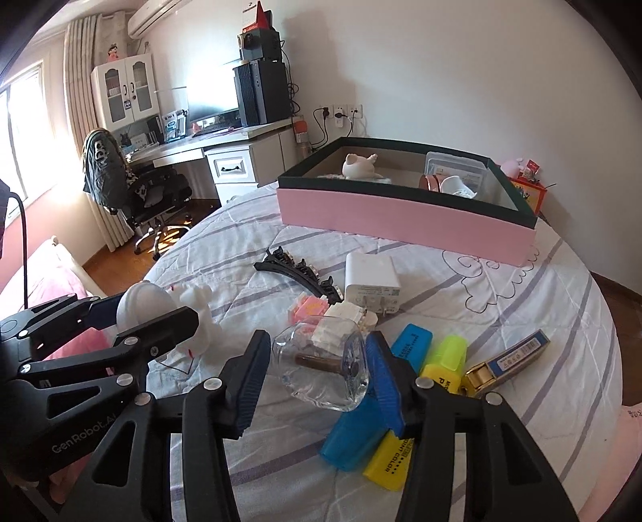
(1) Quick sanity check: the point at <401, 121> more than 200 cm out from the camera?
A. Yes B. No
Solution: B
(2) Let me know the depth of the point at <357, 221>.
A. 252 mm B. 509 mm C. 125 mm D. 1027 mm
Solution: A
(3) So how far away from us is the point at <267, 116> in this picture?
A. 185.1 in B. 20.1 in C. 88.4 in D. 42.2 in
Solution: D
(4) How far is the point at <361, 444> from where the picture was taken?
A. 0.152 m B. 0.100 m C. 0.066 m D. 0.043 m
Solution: B
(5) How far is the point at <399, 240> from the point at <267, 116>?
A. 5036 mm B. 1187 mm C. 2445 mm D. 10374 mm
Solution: B
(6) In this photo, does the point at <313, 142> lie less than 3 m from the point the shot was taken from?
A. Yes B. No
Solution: A
